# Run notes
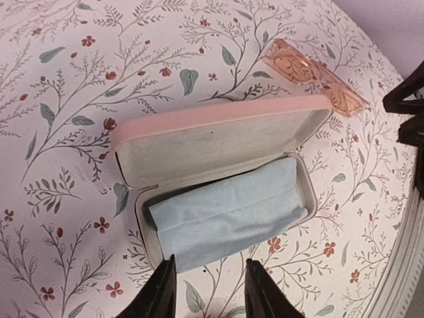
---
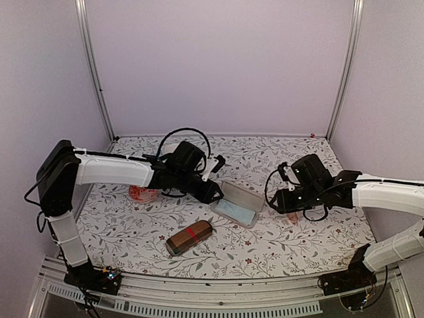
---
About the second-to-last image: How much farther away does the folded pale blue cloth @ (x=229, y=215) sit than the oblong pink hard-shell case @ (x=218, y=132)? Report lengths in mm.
49
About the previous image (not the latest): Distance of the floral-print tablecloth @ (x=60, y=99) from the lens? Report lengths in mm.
180
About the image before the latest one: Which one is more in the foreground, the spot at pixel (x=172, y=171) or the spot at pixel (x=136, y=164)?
spot at pixel (x=136, y=164)
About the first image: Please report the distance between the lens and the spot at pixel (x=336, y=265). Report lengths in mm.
205
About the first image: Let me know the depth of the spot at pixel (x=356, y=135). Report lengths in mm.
266
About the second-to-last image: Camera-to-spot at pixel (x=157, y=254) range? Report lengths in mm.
166
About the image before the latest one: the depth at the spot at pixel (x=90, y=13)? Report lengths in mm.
215
